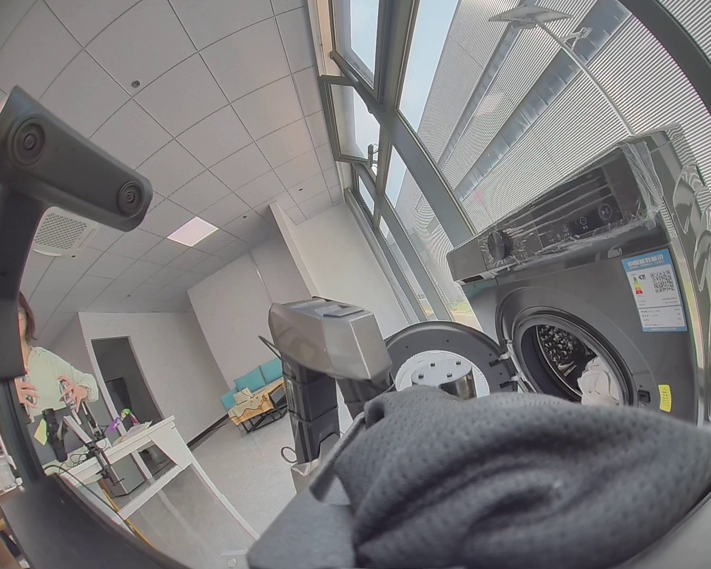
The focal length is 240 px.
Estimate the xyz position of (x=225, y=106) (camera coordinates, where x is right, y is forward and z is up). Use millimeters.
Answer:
(-1221, 1815, 1575)

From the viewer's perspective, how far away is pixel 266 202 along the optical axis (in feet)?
12.202

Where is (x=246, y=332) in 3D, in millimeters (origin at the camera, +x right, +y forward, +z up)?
(-2260, 4911, -986)

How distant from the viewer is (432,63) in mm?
1008

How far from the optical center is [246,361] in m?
4.876

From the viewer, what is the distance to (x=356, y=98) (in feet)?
6.942

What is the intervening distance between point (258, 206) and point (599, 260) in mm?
4108

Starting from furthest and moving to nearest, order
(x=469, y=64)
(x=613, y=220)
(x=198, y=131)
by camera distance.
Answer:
(x=198, y=131)
(x=469, y=64)
(x=613, y=220)

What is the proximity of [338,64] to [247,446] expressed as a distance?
4.440m

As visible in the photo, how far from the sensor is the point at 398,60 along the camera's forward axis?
1.141m

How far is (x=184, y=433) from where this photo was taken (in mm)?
3902

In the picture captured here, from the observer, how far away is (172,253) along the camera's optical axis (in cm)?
354.0

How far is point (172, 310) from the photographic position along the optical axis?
5.495m

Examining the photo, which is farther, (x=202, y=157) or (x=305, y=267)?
(x=305, y=267)

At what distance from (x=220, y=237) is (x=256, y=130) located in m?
2.258

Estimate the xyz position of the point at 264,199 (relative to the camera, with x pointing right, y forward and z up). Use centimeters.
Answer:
(-142.2, 360.4, 128.6)

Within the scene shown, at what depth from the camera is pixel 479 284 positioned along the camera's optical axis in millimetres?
581

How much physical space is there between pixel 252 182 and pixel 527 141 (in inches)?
127.17

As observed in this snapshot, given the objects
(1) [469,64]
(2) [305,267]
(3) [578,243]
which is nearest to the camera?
(3) [578,243]

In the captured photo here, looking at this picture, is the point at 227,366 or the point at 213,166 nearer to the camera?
the point at 213,166

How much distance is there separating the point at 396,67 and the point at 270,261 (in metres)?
4.324

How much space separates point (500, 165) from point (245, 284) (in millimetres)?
5020
